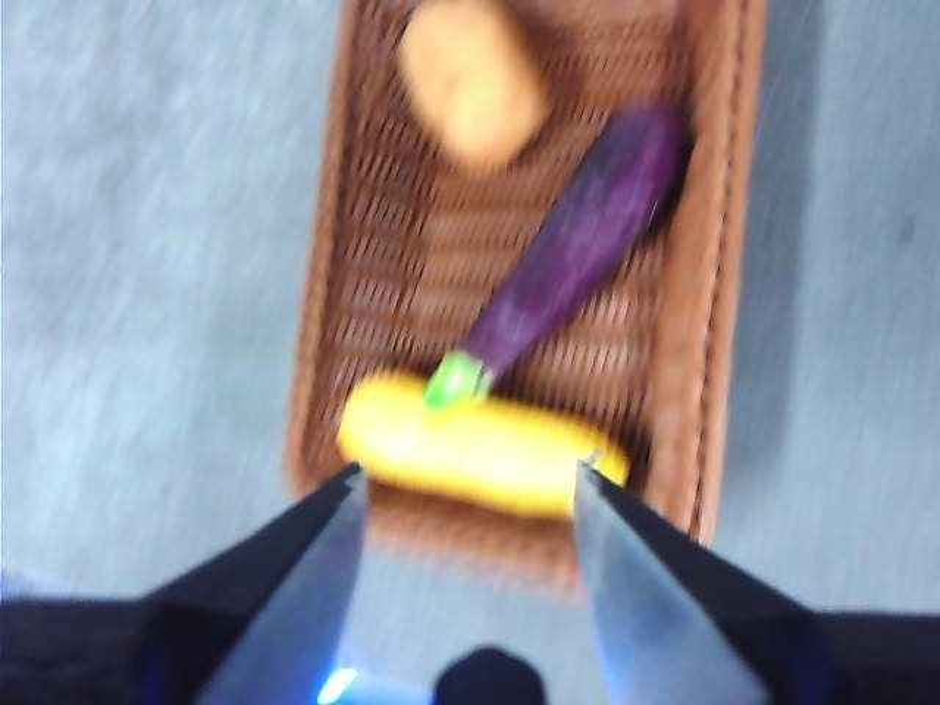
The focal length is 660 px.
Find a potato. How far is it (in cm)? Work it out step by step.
Position in the image: (475, 87)
Opposite edges: (414, 107), (528, 53)
Size in pixels = √((528 - 414)² + (107 - 53)²) = 126 px
True size ≈ 5.7 cm
Depth = focal length · true size / size in pixels = 660 · 5.7 / 126 = 29.9 cm
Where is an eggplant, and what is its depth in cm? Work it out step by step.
Position in the image: (627, 172)
Opposite edges: (475, 395), (675, 107)
Size in pixels = √((675 - 475)² + (395 - 107)²) = 351 px
True size ≈ 14.7 cm
Depth = focal length · true size / size in pixels = 660 · 14.7 / 351 = 27.6 cm
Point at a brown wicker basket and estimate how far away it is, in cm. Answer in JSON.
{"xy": [416, 241], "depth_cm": 34.8}
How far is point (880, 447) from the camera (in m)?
0.271
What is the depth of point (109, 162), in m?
0.477
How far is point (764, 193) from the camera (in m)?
0.300
